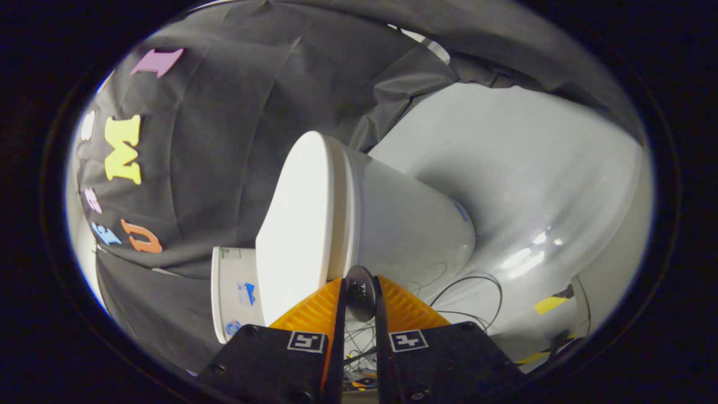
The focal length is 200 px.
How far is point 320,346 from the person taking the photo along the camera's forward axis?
5.6 centimetres

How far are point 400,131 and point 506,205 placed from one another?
1.836ft

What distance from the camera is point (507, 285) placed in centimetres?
30.3

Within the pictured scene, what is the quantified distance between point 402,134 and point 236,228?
1.094 meters

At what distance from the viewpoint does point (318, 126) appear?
33.17 inches

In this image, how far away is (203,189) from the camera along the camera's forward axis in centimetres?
76.4

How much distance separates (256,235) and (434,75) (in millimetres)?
1402

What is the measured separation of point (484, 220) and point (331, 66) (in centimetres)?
82.0

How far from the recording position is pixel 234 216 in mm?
974

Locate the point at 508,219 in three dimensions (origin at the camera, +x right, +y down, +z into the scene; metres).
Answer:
(0.347, 0.047, 0.363)

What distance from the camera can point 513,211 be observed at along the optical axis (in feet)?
1.167

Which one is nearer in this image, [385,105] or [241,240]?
[385,105]

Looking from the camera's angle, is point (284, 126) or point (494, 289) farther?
point (284, 126)

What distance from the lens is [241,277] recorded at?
44.7cm

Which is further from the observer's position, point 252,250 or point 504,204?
point 252,250

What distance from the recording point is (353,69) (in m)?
0.640

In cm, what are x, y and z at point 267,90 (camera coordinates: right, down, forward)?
(-37.6, -52.3, 61.7)
